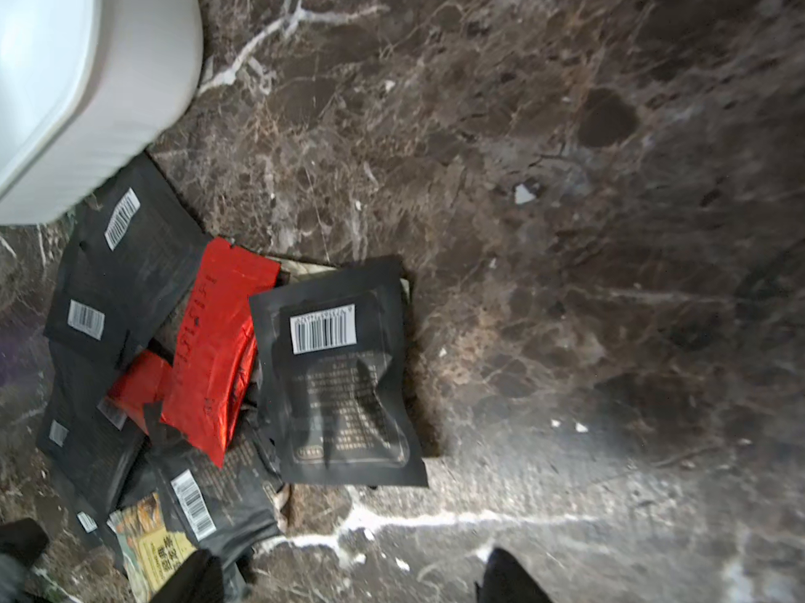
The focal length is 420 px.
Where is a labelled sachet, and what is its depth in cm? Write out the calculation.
Pixel: (335, 389)
Edges: (321, 272), (342, 485)
Apparent size = sqrt((342 - 321)^2 + (485 - 272)^2) = 214 px
Physical size: about 9.3 cm
Depth = focal length * physical size / apparent size = 420 * 9.3 / 214 = 18.3 cm
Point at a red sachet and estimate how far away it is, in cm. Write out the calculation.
Pixel: (216, 359)
Edges: (189, 442), (244, 248)
Apparent size = sqrt((244 - 189)^2 + (442 - 248)^2) = 202 px
Physical size: about 10.8 cm
Depth = focal length * physical size / apparent size = 420 * 10.8 / 202 = 22.5 cm
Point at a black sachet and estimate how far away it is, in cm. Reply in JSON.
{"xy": [127, 231], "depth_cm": 25.5}
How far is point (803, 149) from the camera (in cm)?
10.8
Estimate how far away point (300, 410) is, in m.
0.199
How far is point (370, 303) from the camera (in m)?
0.176
